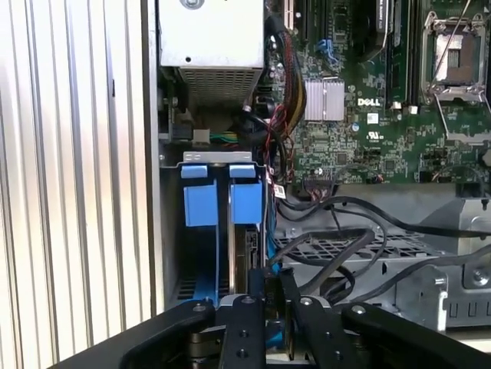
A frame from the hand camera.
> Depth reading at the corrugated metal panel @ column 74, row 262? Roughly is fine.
13 inches
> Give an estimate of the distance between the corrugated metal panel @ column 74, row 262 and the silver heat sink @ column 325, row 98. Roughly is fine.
13 inches
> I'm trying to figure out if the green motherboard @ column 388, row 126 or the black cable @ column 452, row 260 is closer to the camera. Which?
the black cable
